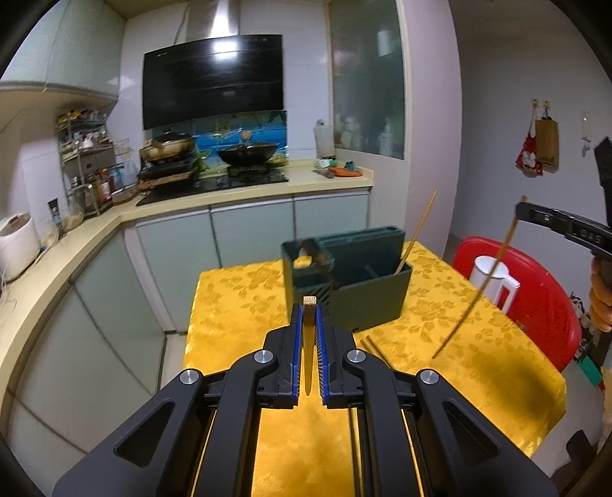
need distance the spot at column 447, row 268 to the spot at column 127, row 268
(in centimetres) Return JSON.
Answer: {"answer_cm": 122.7}
From the camera's point of view, which is nearer: the spot at column 181, row 355 or the spot at column 447, row 268? Return JSON.
Answer: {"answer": "spot at column 447, row 268"}
Need depth of the spot at column 251, row 82 from the camera. (in centimetres) Return JSON.
Answer: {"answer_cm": 104.4}
How far back from the lens is the spot at column 127, row 268? (in centimetres) Return JSON.
Answer: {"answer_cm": 84.4}
Give the depth of the spot at column 412, row 153 relative to the camera. (in centimetres) Return JSON.
Answer: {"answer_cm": 76.4}
What's the depth to the spot at column 265, row 321? (in centimetres) Return JSON.
Answer: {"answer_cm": 43.1}
